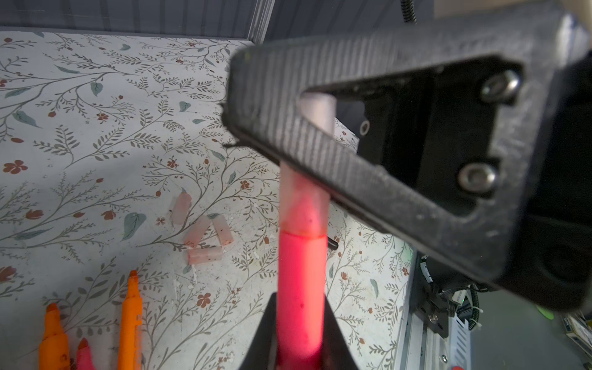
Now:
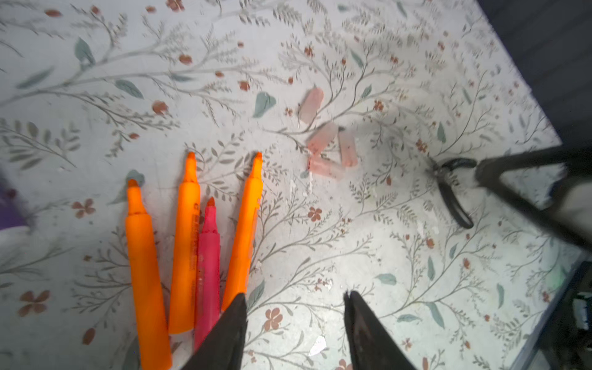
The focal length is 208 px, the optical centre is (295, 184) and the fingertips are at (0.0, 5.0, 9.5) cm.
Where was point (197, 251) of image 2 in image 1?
out of view
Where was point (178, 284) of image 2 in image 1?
out of view
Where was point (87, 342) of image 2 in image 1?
out of view
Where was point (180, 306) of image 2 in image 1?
out of view
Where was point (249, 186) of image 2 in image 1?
[126, 307]
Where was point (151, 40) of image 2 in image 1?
out of view
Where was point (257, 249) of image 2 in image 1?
[148, 363]
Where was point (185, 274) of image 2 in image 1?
out of view
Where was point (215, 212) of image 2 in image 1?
[90, 352]
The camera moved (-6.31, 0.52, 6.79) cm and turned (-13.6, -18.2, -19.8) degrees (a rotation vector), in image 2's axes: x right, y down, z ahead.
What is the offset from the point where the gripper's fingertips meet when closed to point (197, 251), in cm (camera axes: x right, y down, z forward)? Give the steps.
In image 1: out of view, so can't triangulate
Estimated depth: about 14.8 cm
Right of the camera: about -7.0 cm
Down from the camera: about 4.5 cm
Offset = (right, down, depth) - fingertips = (-7.0, 4.5, 14.8) - (0.0, 5.0, 9.5) = (-7.0, -0.5, 5.3) cm
Between the fingers? no
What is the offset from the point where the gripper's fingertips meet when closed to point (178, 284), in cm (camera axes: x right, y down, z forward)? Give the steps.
In image 1: out of view, so can't triangulate
Estimated depth: about 13.5 cm
Right of the camera: about -7.6 cm
Down from the camera: about 6.1 cm
Offset = (right, down, depth) - fingertips = (-7.6, 6.1, 13.5) - (0.0, 5.0, 9.5) = (-7.6, 1.1, 4.0) cm
Between the fingers? no
